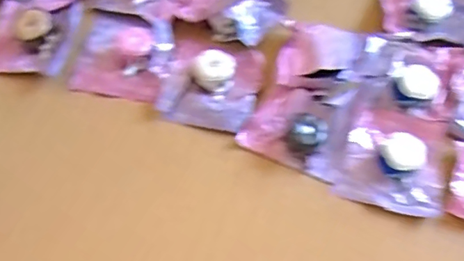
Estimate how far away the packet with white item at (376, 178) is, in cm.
41.5
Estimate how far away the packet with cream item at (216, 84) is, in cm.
43.7
